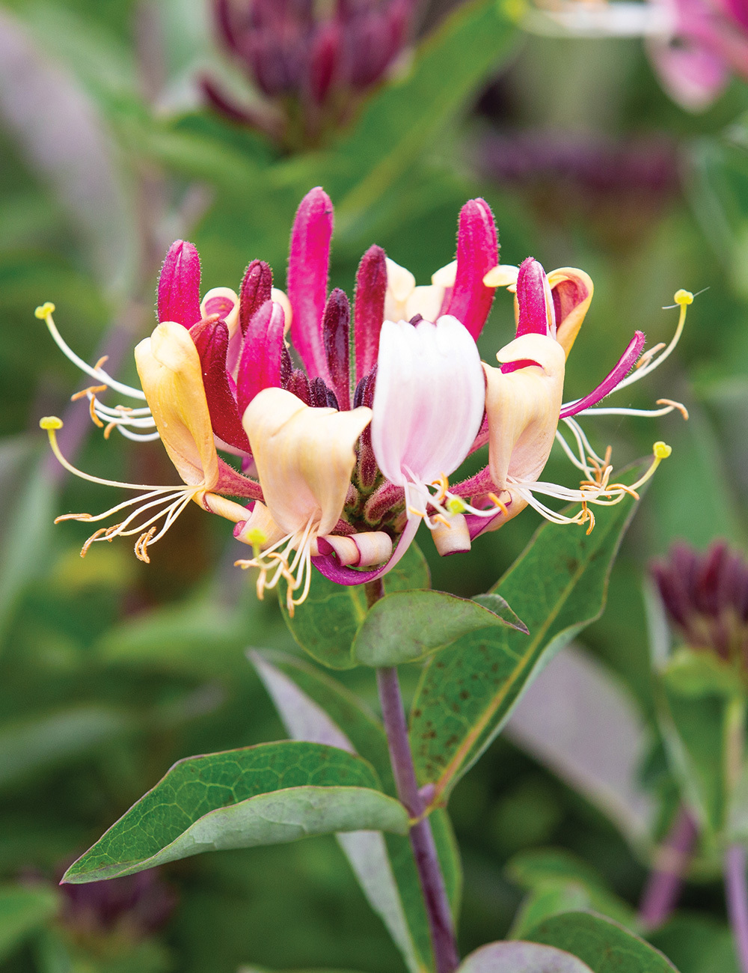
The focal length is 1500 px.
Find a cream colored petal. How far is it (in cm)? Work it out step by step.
Location: (178, 401)
Edge pixels: (158, 325), (207, 489)
Size in pixels = sqrt((207 - 158)^2 + (489 - 325)^2) = 171 px
True size: about 2.1 cm
Distance from the camera = focal length * true size / size in pixels = 1500 * 2.1 / 171 = 18.4 cm
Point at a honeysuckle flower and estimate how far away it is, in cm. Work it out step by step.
Location: (353, 407)
Edge pixels: (51, 431), (679, 407)
Size in pixels = sqrt((679 - 51)^2 + (431 - 407)^2) = 628 px
True size: about 7.8 cm
Distance from the camera = focal length * true size / size in pixels = 1500 * 7.8 / 628 = 18.6 cm
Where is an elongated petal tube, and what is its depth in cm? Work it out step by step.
Location: (426, 399)
Edge pixels: (414, 480), (442, 317)
Size in pixels = sqrt((442 - 414)^2 + (480 - 317)^2) = 165 px
True size: about 1.9 cm
Distance from the camera = focal length * true size / size in pixels = 1500 * 1.9 / 165 = 17.3 cm
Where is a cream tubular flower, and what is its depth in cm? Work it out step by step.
Location: (303, 487)
Edge pixels: (295, 396), (303, 600)
Size in pixels = sqrt((303 - 295)^2 + (600 - 396)^2) = 204 px
True size: about 2.4 cm
Distance from the camera = focal length * true size / size in pixels = 1500 * 2.4 / 204 = 17.6 cm
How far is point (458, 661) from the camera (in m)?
0.207
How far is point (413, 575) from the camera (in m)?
0.201
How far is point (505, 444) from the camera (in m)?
0.180
